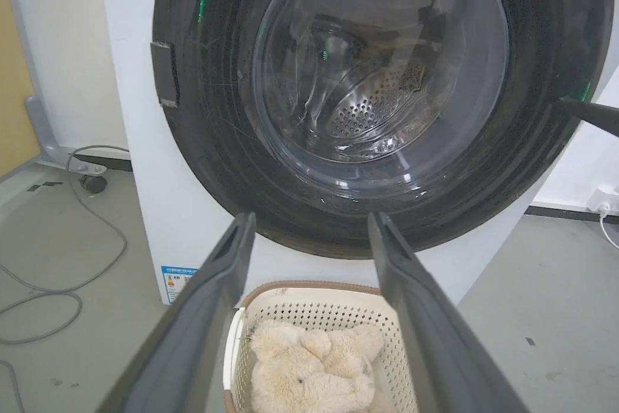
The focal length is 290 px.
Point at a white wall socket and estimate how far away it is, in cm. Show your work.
Pixel: (605, 194)
Edge pixels: (594, 211), (612, 188)
Apparent size = √((612 - 594)² + (211 - 188)²) = 29 px
Real size ≈ 11.2 cm
Distance from the camera = focal length × real size / apparent size = 290 × 11.2 / 29 = 112.0 cm
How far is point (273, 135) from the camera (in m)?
0.388
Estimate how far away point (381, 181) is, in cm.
44.3
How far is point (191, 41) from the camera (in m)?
0.274
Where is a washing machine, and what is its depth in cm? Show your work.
Pixel: (321, 112)
Edge pixels: (130, 151), (560, 151)
Apparent size = 560 - 130 = 430 px
Real size ≈ 55.0 cm
Distance from the camera = focal length × real size / apparent size = 290 × 55.0 / 430 = 37.1 cm
